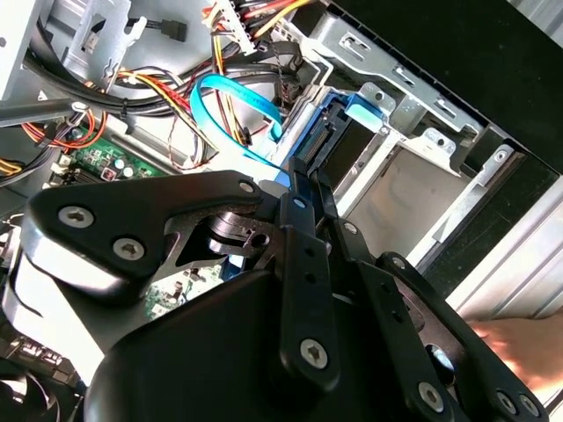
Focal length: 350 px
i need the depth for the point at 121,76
9.5 inches
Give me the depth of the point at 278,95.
10.7 inches
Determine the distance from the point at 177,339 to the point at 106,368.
0.5 inches
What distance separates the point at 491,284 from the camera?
14.3 inches
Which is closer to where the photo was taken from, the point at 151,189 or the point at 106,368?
The point at 106,368
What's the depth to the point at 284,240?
3.8 inches
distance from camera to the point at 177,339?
2.5 inches
